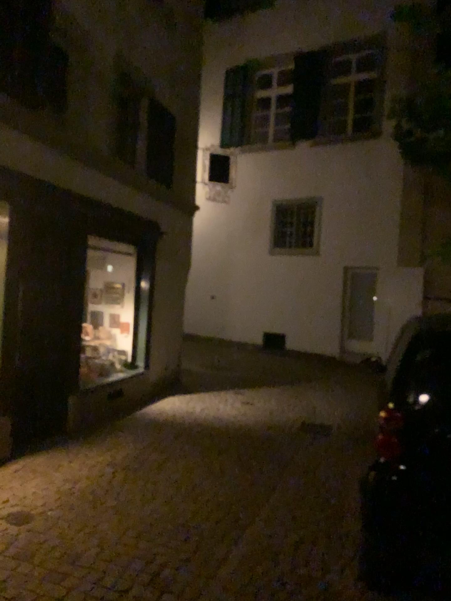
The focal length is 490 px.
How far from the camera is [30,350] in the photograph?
4512 mm

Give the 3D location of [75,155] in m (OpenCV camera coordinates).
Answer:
(-1.45, -1.35, 4.80)

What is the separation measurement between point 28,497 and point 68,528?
0.54m

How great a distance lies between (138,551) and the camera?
9.86 ft

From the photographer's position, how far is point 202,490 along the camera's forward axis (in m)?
3.96

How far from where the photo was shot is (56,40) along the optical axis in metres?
4.36

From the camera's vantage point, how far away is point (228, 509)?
3676 millimetres

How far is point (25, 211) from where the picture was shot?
4.30 m

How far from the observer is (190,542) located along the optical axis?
317cm

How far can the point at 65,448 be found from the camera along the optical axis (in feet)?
15.0

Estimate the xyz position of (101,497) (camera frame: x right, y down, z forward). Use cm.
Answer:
(-91, 150, 364)

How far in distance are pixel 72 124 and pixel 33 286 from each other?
1603 millimetres

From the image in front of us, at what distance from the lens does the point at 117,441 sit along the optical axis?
16.1 ft

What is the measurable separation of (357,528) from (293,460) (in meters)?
1.33

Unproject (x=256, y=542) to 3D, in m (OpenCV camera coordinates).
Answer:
(0.21, 1.63, 3.24)
